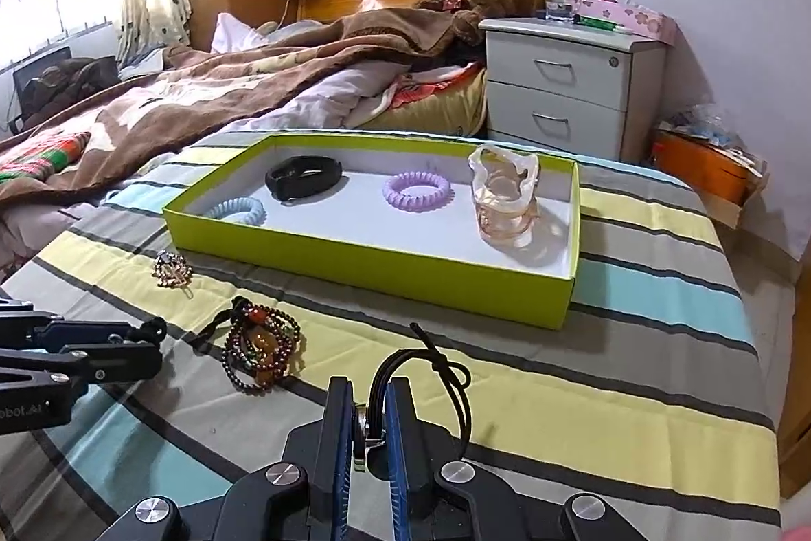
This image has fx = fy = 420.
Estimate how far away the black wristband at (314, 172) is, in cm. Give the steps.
Actual span ≈ 6.4 cm
Opposite edges: (267, 186), (341, 165)
Span in the image = sqrt((341 - 267)^2 + (186 - 165)^2) = 77 px
Depth = focal length * actual span / span in the image = 420 * 6.4 / 77 = 34.9 cm
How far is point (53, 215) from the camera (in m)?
0.54
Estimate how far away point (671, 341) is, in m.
0.18
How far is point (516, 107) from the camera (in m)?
0.97
